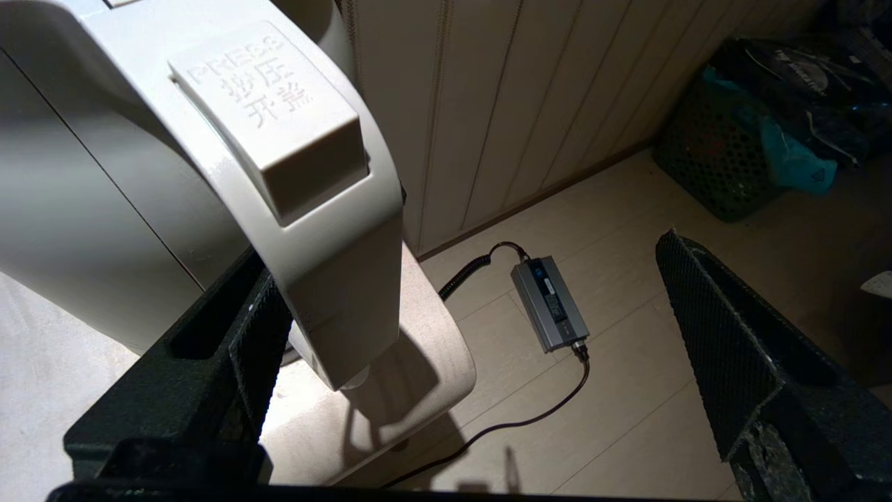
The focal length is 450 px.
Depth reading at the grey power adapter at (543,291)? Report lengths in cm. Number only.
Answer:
107.8
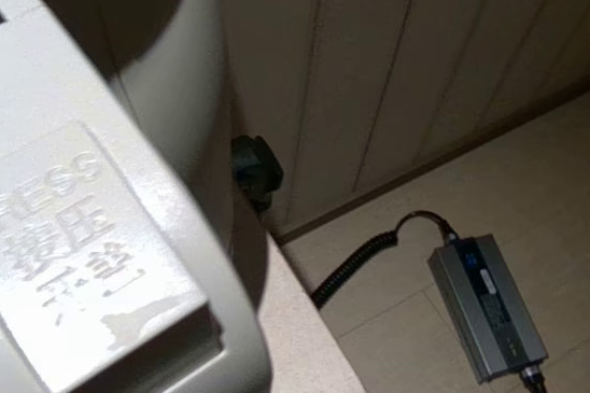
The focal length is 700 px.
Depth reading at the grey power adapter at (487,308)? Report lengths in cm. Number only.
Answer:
106.6
